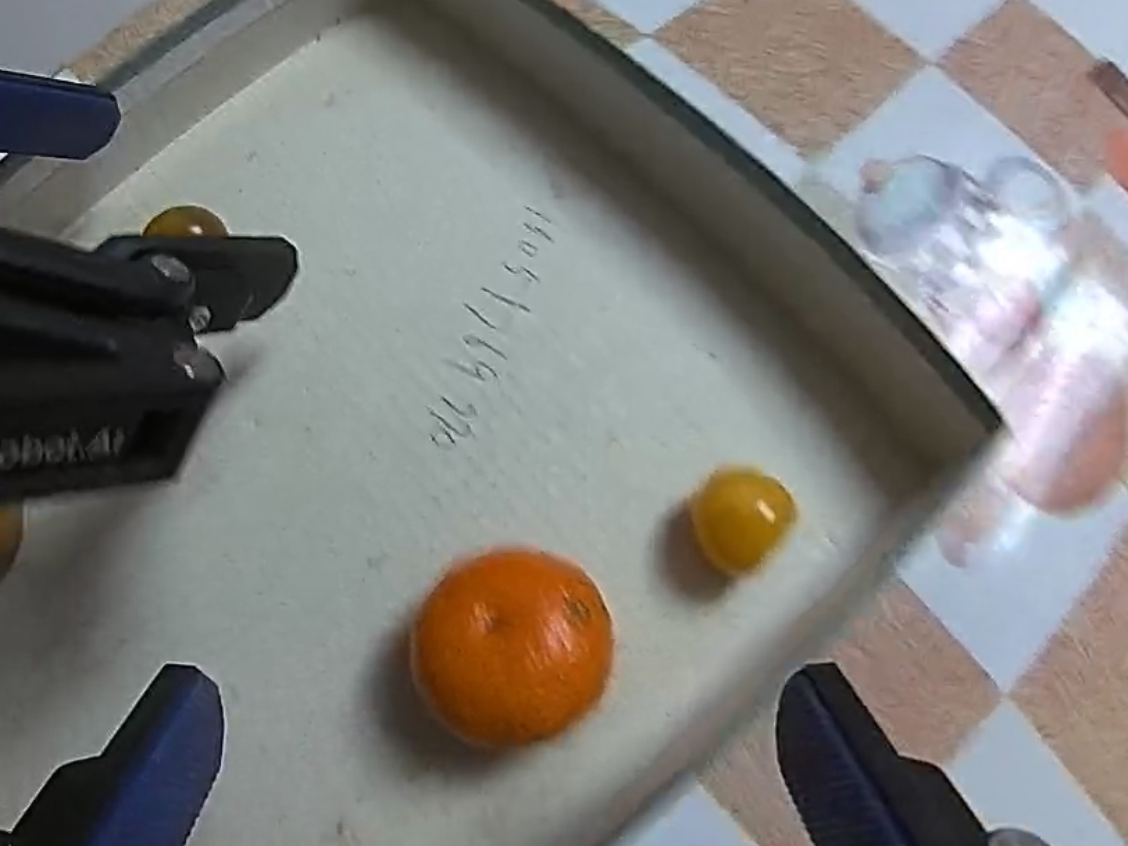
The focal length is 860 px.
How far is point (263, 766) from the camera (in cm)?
18.0
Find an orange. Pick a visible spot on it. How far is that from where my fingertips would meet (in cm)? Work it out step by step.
Where the fingertips would meet: pixel (504, 689), depth: about 12.9 cm
Orange: pixel (514, 631), depth: about 15.7 cm
Forward = object depth - fingertip depth = 15.7 - 12.9 = 2.8 cm
Right of the fingertips: about 0.2 cm
Down from the fingertips: about -0.3 cm
Total distance = sqrt(forward^2 + right^2 + down^2) = sqrt(2.8^2 + 0.2^2 + (-0.3)^2) = 2.8 cm
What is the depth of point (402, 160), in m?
0.219
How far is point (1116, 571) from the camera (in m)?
0.183
